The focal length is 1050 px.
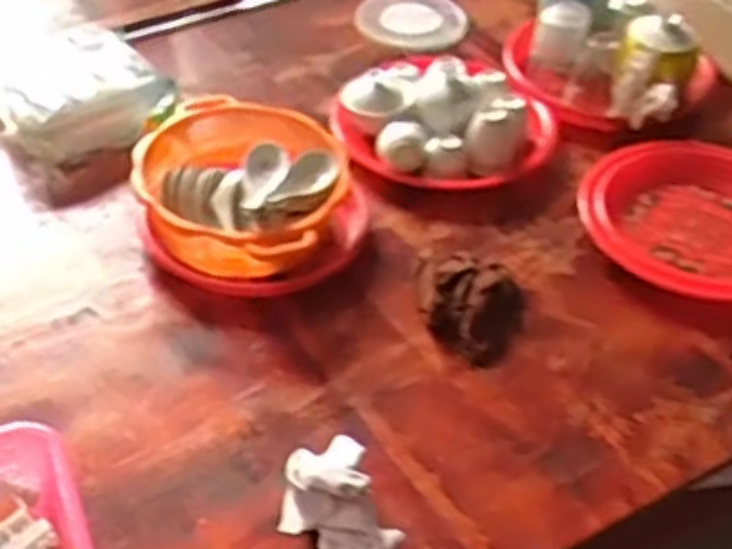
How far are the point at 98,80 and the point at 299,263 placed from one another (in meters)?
0.342

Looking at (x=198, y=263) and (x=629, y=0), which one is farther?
(x=629, y=0)

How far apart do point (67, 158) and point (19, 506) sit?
1.589ft

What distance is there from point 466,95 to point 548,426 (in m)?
0.421

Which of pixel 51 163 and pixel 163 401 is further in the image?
pixel 51 163

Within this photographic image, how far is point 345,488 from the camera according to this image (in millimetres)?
823

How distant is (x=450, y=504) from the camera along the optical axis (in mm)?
893

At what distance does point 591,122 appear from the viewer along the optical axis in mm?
1285

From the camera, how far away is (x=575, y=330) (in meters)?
1.050

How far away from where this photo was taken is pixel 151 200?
3.360ft

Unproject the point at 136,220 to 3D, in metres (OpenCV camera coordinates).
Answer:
(-0.245, -0.057, 1.116)

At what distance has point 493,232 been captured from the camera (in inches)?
45.20

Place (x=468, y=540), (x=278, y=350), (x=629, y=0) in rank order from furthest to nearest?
(x=629, y=0) > (x=278, y=350) > (x=468, y=540)

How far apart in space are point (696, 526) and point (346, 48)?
897mm

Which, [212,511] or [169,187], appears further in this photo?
[169,187]

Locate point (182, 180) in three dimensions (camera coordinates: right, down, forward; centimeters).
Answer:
(-19.5, -9.8, 111.4)

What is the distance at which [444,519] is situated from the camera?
0.878 m

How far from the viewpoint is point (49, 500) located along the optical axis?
0.821 meters

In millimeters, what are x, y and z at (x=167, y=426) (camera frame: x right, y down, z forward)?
(-180, 138, 930)

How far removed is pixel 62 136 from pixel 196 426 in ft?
1.347

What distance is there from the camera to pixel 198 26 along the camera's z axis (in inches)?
54.02

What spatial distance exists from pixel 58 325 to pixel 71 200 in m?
0.217

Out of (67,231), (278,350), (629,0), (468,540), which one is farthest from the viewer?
(629,0)
